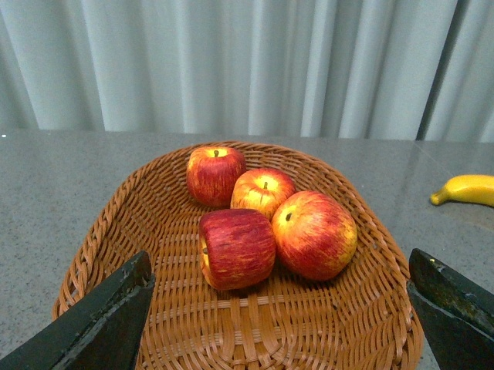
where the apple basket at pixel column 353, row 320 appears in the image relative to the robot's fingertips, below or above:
below
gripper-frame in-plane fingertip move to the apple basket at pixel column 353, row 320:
right 6.9 cm / down 12.5 cm
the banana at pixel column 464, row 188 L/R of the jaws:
right
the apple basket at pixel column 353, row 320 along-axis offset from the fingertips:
6.8 cm
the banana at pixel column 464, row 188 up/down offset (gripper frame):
down 13.5 cm
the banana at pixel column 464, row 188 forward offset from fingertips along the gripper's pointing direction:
27.8 cm
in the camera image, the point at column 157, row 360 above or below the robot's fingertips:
below
